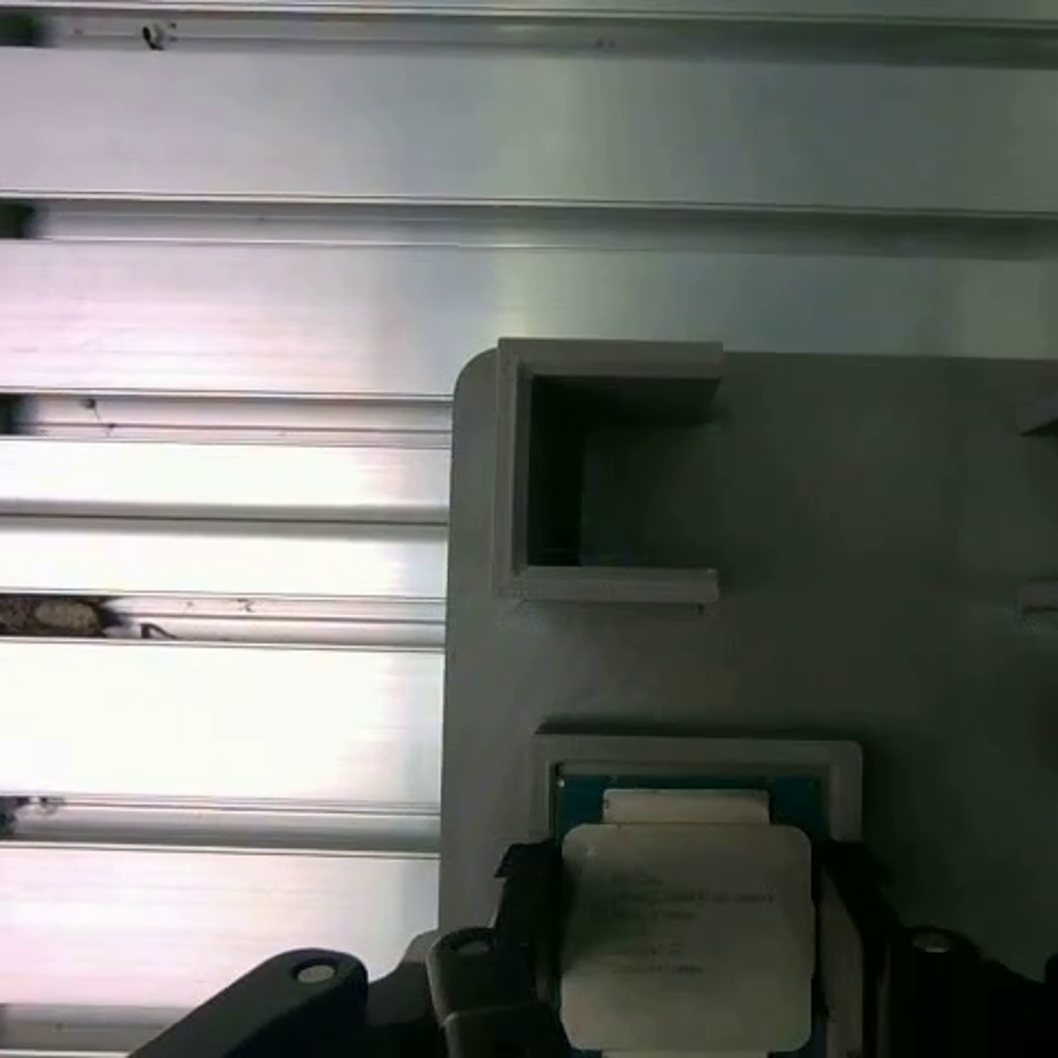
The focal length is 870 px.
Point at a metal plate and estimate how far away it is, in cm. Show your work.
Position in the image: (827, 133)
Endpoints: (658, 205), (661, 57)
Span in pixels = √((661 − 658)² + (205 − 57)²) = 148 px
Physical span ≈ 3.0 cm
Depth = focal length × physical span ÷ span in pixels = 870 × 3.0 ÷ 148 = 17.6 cm
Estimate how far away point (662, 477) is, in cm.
16.5
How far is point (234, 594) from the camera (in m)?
0.171
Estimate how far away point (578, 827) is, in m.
0.143
